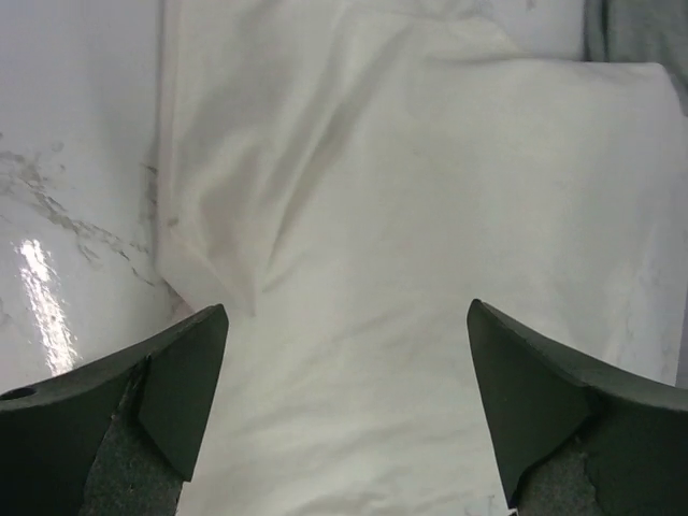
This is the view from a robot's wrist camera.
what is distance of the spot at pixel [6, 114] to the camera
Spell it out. two hundred nineteen millimetres
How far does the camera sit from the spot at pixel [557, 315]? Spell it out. four hundred eighty-six millimetres
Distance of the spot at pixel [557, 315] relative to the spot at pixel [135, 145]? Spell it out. four hundred fifty-eight millimetres
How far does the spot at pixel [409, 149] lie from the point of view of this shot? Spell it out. three hundred forty-four millimetres
